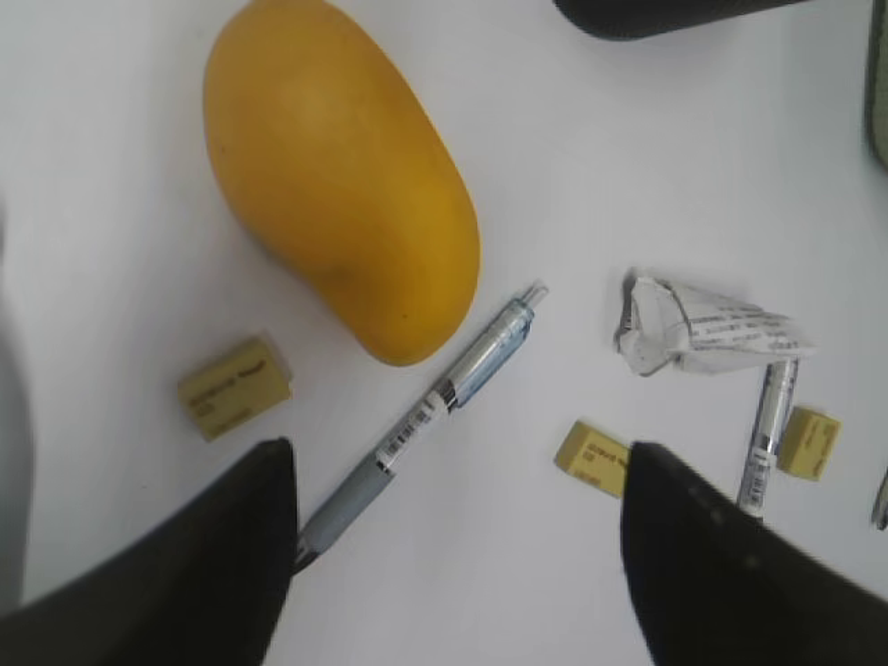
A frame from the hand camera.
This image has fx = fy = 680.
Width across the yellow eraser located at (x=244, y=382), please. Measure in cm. 2.3 centimeters
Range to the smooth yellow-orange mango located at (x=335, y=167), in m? 0.194 meters
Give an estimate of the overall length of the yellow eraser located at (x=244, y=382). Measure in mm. 33 millimeters
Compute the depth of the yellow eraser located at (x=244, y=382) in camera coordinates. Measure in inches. 9.3 inches
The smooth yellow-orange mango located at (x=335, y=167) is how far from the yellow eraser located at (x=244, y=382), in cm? 8.7 centimeters
